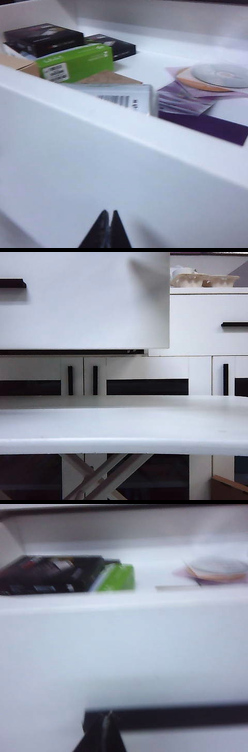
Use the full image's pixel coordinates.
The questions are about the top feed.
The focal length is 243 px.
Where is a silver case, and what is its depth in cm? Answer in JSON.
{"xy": [120, 95], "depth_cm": 21.9}
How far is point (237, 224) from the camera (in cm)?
8.2
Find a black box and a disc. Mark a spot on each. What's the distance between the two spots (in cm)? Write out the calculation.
Black box: at (43, 38), depth ≈ 43.3 cm
Disc: at (224, 76), depth ≈ 43.8 cm
Difference in the image plane ≈ 33.0 cm
Depth difference = 43.8 - 43.3 = 0.5 cm
Distance = √(difference in the image plane² + depth difference²) = √(33.0² + 0.5²) = 33.0 cm
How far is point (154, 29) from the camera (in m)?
0.554
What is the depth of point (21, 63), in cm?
34.5
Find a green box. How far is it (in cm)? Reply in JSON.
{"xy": [76, 62], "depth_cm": 42.3}
